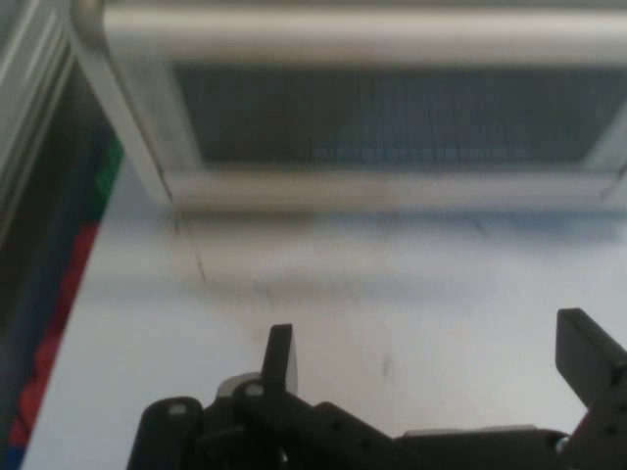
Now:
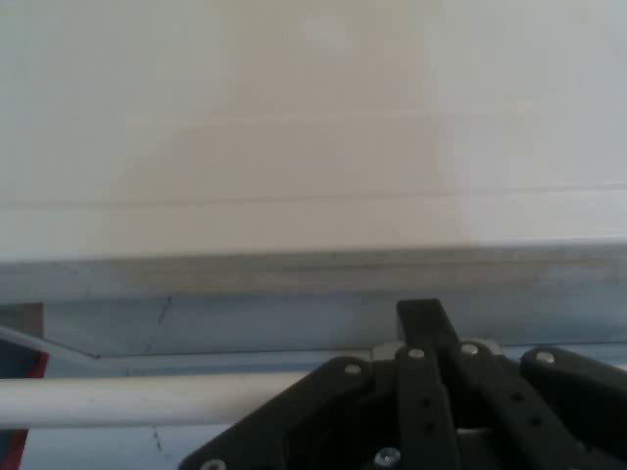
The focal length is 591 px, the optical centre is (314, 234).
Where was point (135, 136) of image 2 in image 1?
out of view
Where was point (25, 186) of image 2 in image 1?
out of view
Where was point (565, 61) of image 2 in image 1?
out of view
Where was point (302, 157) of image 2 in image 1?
out of view
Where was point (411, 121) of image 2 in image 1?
out of view
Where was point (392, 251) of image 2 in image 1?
out of view
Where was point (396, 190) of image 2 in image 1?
out of view
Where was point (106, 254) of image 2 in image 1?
out of view
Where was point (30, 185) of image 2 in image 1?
out of view
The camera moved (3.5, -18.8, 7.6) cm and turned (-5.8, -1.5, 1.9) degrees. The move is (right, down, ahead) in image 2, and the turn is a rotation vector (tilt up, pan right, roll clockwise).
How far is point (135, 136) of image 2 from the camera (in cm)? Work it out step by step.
Match in image 1: out of view, so can't triangulate
Estimated depth ≈ 22.2 cm
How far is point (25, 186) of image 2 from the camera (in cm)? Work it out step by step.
Match in image 1: out of view, so can't triangulate
Estimated depth ≈ 21.6 cm
